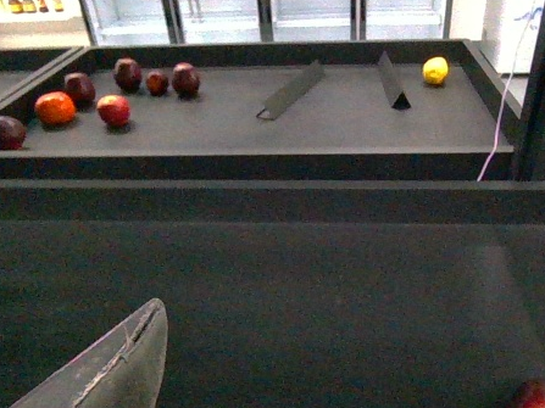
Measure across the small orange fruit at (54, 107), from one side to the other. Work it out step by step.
Physical span ≈ 7.6 cm
Edge pixels: (52, 93), (58, 124)
Span in the image = √((58 - 52)² + (124 - 93)²) = 32 px
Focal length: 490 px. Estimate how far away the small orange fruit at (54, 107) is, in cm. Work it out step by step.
Distance from the camera = focal length × physical span / span in the image = 490 × 7.6 / 32 = 116.4 cm
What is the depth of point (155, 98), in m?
1.317
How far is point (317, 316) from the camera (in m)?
0.650
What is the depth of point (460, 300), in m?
0.674
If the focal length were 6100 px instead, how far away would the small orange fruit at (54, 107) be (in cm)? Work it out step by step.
Distance from the camera = focal length × physical span / span in the image = 6100 × 7.6 / 32 = 1448.8 cm
